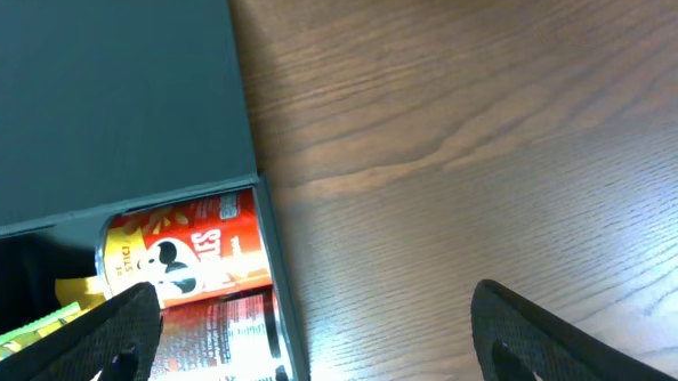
A crop window starts centred on the image; to bring it closer to the lid, should it slide left or right?

Left.

Fill the blank with left or right so the sentence is correct for the camera view: 'The gripper is not to the ___ of the lid.'

Left.

